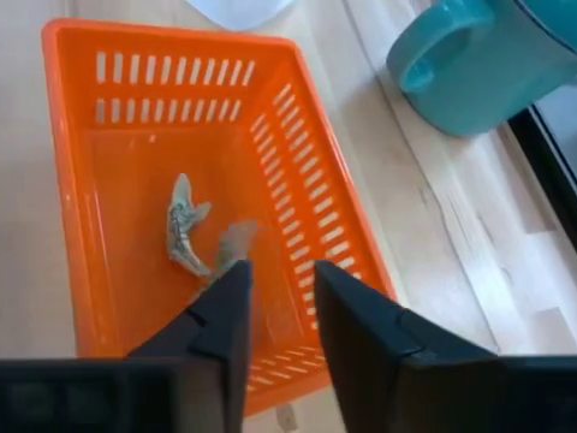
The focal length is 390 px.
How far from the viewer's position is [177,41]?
0.164 meters

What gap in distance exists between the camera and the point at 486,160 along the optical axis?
32.4cm

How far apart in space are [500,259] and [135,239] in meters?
0.242

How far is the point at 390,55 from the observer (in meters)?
0.272

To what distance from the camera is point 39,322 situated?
0.477ft

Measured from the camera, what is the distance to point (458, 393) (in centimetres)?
4.7

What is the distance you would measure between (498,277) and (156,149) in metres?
0.233

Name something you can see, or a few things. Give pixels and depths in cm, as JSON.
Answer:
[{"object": "tray", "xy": [269, 144], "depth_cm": 21.0}]

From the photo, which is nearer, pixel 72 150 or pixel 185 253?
pixel 72 150

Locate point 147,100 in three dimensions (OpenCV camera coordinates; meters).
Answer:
(-0.068, -0.056, 0.182)

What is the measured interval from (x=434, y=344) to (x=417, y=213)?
0.211m

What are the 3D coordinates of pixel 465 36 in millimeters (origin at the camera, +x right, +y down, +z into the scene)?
(110, -113, 253)

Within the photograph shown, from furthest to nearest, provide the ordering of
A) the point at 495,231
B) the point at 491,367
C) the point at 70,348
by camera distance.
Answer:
the point at 495,231, the point at 70,348, the point at 491,367

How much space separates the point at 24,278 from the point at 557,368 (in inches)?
6.77

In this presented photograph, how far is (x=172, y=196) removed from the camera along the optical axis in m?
0.190

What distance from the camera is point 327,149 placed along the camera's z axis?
0.177 metres

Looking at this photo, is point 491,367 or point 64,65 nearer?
point 491,367

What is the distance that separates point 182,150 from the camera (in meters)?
0.204
